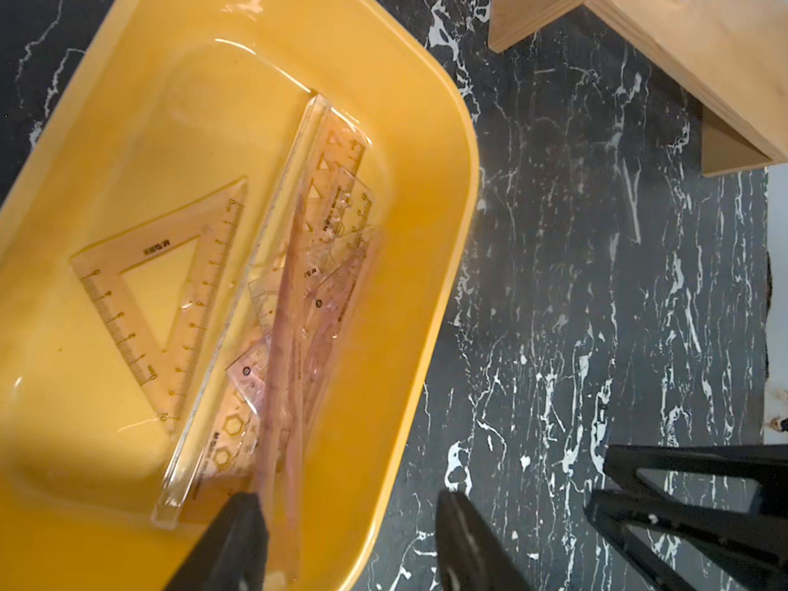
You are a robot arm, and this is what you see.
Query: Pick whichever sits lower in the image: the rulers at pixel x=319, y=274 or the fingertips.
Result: The fingertips
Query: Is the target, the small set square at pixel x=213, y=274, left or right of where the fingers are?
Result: Left
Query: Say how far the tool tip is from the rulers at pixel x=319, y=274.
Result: 14.5 centimeters
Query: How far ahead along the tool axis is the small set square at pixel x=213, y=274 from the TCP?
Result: 12.0 centimeters
